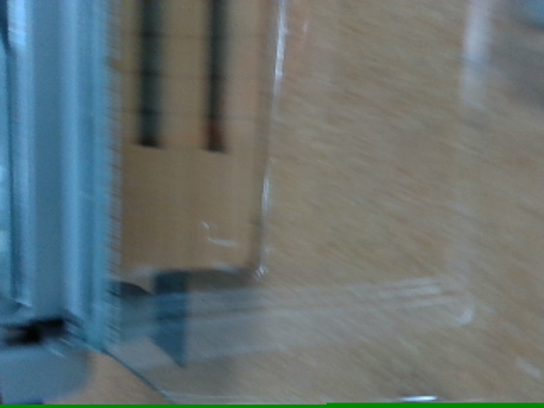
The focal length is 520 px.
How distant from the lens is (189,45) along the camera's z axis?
18.5cm

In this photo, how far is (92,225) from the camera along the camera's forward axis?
0.162 m

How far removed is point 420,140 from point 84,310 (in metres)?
0.115

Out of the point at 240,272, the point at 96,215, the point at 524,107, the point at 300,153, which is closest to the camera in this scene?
the point at 524,107

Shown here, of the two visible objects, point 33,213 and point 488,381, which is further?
point 33,213

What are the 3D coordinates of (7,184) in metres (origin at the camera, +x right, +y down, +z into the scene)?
(-0.088, -0.006, 0.170)

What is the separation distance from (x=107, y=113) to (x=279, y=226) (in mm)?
75

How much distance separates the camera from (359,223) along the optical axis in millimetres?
158

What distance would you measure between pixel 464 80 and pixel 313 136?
6.2 centimetres

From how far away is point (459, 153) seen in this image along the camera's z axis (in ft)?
0.417

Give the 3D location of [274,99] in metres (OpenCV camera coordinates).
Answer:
(-0.002, -0.040, 0.198)

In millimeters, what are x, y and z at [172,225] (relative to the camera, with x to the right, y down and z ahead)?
(-40, 8, 190)

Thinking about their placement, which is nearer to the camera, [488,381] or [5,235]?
[488,381]

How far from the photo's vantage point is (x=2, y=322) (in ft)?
0.547

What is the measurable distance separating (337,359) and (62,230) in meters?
0.099

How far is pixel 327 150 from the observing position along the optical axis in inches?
6.74

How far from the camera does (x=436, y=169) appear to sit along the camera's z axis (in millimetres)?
133

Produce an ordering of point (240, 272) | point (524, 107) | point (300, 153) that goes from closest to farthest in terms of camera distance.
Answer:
point (524, 107) < point (300, 153) < point (240, 272)

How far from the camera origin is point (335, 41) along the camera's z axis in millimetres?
166

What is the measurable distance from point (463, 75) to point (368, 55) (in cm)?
3.6

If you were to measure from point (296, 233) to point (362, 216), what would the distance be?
0.119 ft

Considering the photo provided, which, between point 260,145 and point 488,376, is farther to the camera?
point 260,145

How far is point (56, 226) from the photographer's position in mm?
171
